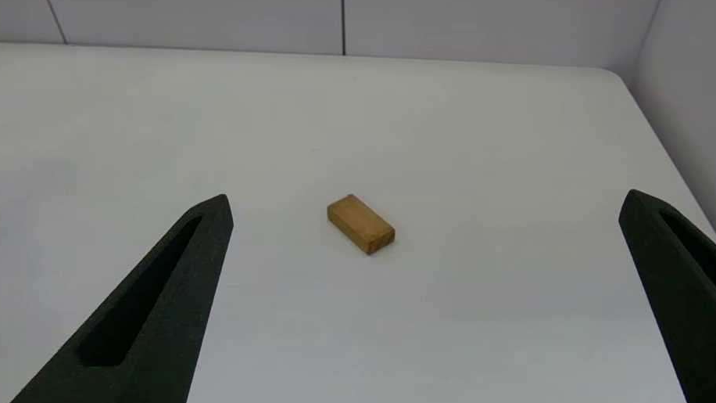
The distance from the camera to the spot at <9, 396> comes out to 324 millimetres.
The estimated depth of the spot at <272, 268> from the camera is 412 millimetres.
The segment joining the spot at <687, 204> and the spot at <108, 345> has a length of 529 millimetres.
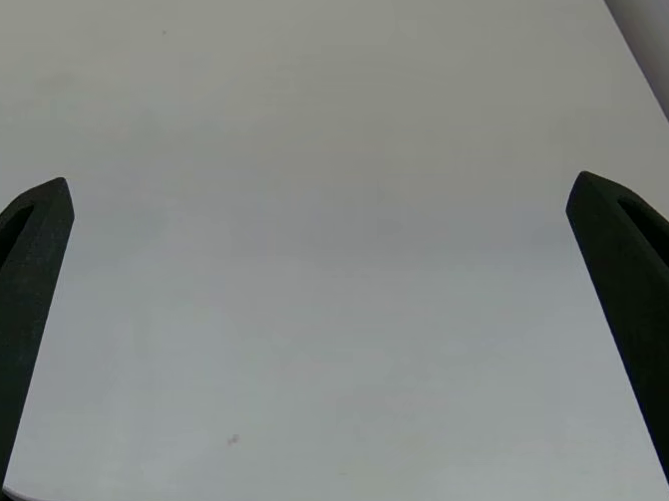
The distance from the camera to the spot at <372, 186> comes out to 423 millimetres.
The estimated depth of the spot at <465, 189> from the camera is 433 millimetres.
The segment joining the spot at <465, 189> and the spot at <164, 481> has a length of 262 millimetres.
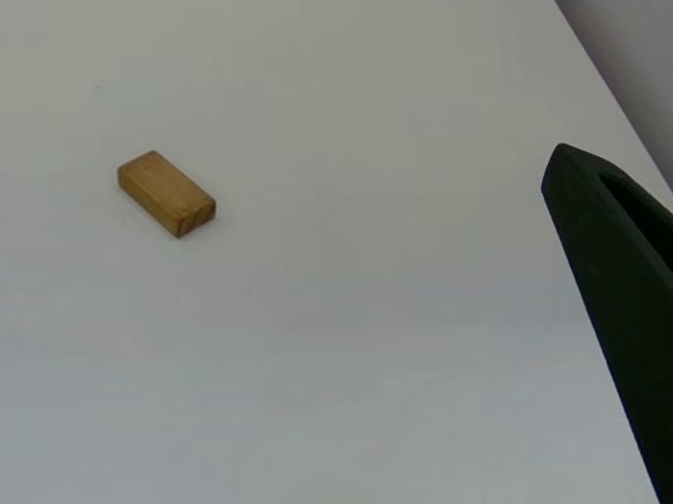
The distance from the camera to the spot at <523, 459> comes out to 351 millimetres.
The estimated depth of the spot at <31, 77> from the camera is 511 millimetres.
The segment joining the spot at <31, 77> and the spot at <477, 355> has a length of 369 millimetres.
